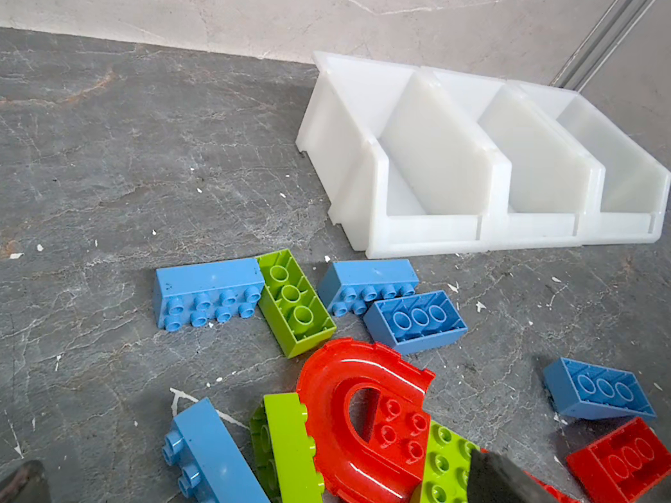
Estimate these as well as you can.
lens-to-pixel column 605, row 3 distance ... 77 cm.
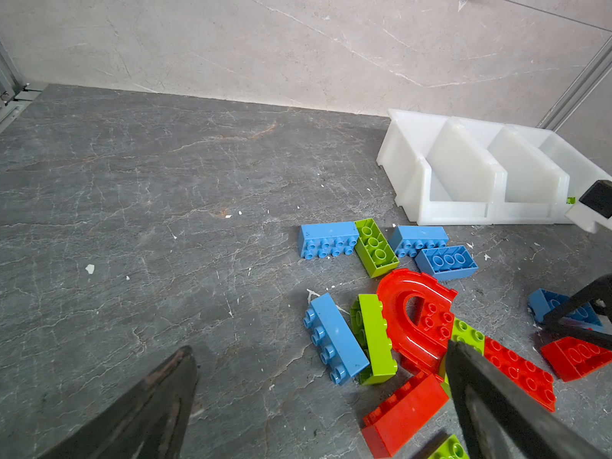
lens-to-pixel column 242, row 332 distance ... 24 cm.
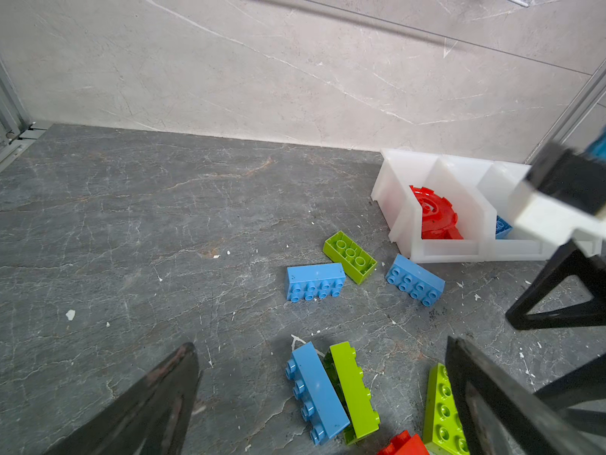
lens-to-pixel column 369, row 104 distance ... 53 cm.
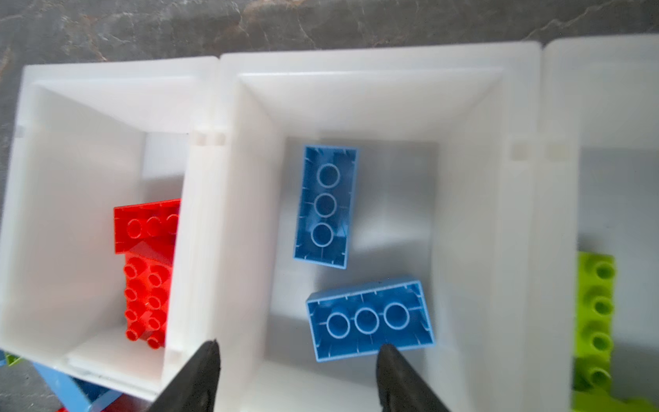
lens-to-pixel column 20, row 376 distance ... 20 cm.
